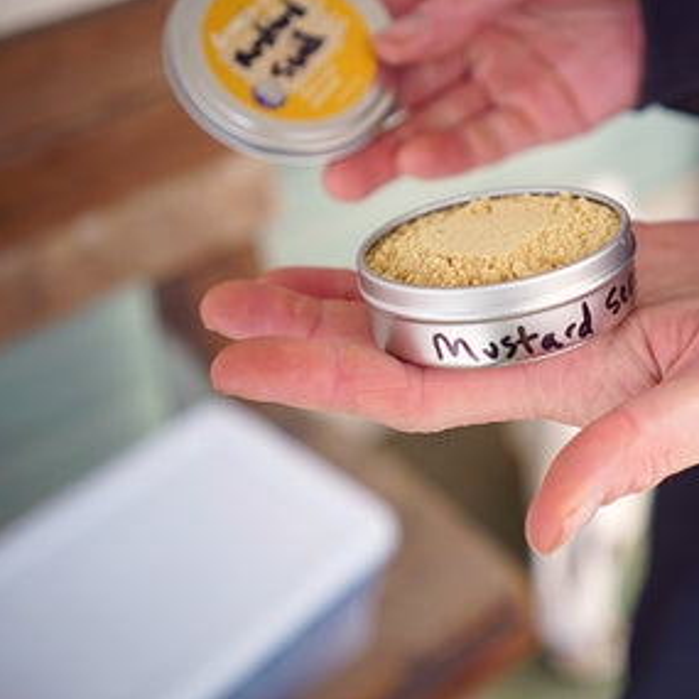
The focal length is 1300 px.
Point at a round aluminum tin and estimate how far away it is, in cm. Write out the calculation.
Location: (501, 302)
Edge pixels: (371, 322), (634, 280)
Size in the image = √((634 − 371)² + (322 − 280)²) = 266 px
Real size ≈ 6.8 cm
Depth = focal length × real size / size in the image = 1300 × 6.8 / 266 = 33.2 cm
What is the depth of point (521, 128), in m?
0.451
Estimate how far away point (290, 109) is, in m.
0.400
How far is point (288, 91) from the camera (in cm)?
40.0
